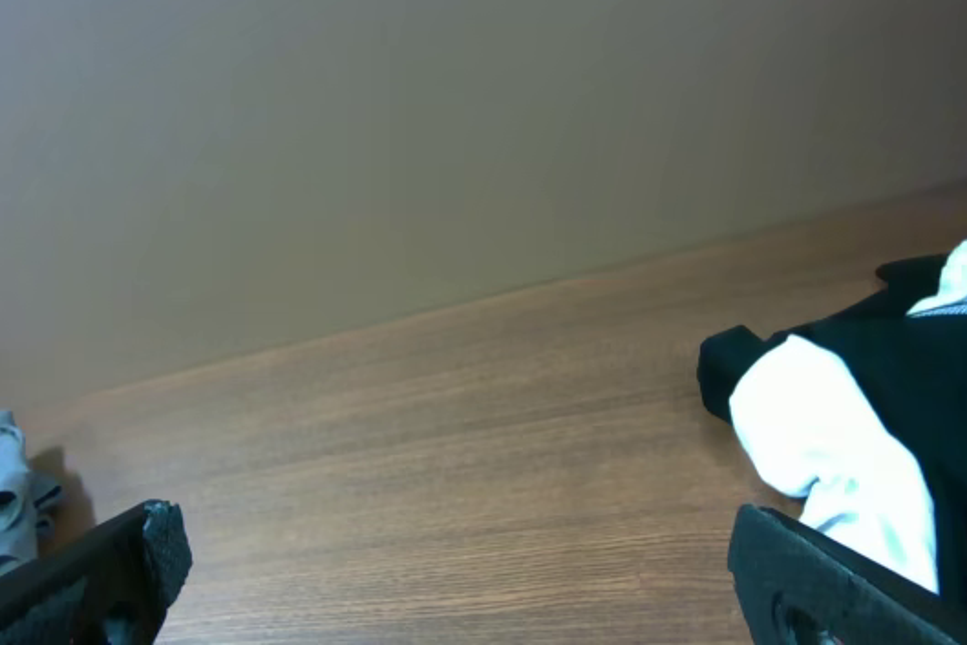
Q: How deep is the black garment near (949, 371) relative to the fingertips, in the gripper's pointing direction? In cm, please. Round it.
A: 21 cm
Q: how much to nudge the hand left or right for the black garment near (949, 371)
In cm, please. Round it.
A: Right 27 cm
Q: How distant is the white garment near (827, 455) from the gripper fingertips? In cm, please. Round it.
A: 26 cm
